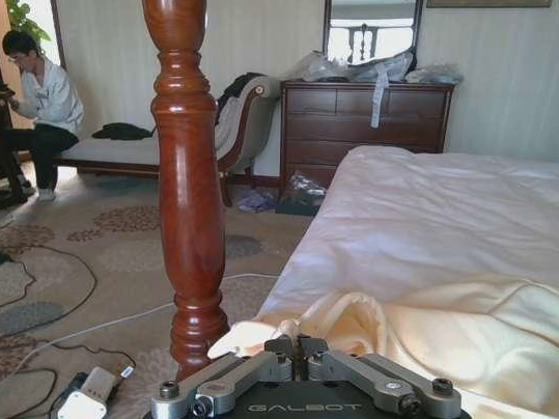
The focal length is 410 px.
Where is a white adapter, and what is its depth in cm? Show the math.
Position in the image: (83, 410)
Edges: (76, 390), (106, 411)
Apparent size = √((106 − 76)² + (411 − 390)²) = 37 px
Real size ≈ 9.3 cm
Depth = focal length × real size / apparent size = 410 × 9.3 / 37 = 103.1 cm
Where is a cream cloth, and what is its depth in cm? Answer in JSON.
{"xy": [515, 344], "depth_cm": 27.6}
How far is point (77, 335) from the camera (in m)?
1.473
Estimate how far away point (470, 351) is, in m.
0.269
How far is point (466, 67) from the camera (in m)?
3.033
